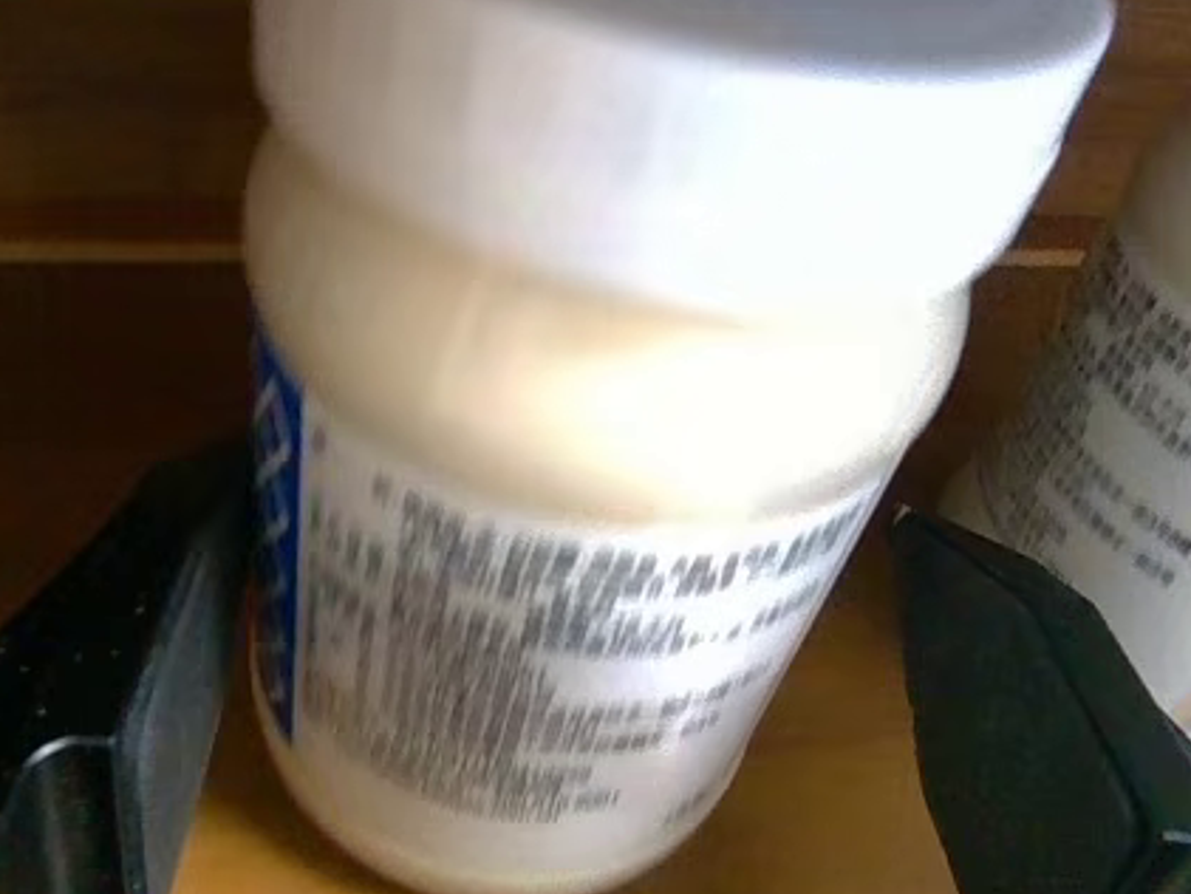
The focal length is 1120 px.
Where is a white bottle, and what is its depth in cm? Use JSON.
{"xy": [671, 89], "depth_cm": 5.9}
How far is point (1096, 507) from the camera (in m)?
0.12
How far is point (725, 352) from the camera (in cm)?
7.2
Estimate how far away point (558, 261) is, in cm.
6.6
